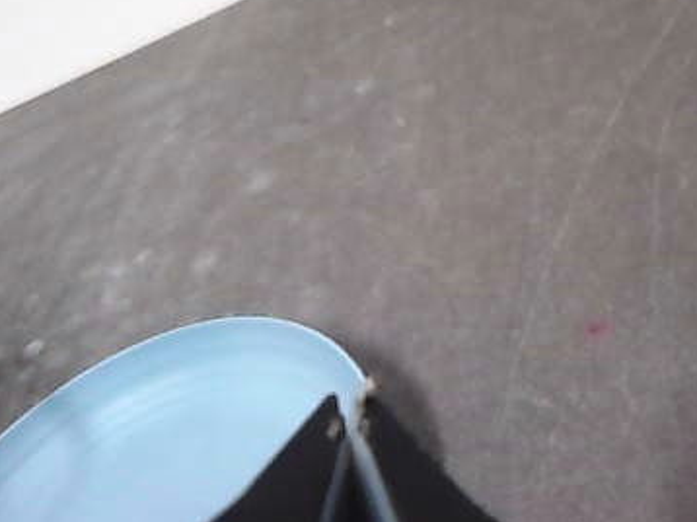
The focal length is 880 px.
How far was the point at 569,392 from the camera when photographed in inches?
10.74

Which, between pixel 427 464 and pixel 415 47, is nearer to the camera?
pixel 427 464

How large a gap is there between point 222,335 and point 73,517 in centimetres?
8.8

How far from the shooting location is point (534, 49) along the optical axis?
446 millimetres

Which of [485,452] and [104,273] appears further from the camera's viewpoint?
[104,273]

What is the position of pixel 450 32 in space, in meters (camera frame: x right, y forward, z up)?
(0.059, 0.508, 0.133)

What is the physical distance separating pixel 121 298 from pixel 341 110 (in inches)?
6.37

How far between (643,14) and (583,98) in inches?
2.57

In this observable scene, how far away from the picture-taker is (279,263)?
0.407 metres

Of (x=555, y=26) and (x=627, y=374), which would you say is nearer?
(x=627, y=374)

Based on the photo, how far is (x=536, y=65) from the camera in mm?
433

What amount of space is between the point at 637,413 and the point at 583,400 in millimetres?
18

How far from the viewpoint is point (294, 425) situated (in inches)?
12.35

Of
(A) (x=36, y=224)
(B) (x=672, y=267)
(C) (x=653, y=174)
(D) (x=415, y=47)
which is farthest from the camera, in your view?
(A) (x=36, y=224)

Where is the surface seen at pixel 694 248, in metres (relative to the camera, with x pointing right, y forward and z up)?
(0.115, 0.294, 0.004)

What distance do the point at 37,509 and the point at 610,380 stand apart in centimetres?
22.1

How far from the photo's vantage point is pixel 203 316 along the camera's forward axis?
40.4cm

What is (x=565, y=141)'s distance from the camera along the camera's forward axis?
0.373 m

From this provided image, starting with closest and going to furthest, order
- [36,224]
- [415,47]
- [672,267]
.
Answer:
[672,267] → [415,47] → [36,224]

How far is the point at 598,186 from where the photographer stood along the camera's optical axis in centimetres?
34.0

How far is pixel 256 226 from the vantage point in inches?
17.42

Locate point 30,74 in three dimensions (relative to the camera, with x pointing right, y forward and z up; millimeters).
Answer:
(-297, 821, 174)

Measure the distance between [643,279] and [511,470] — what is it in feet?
0.268
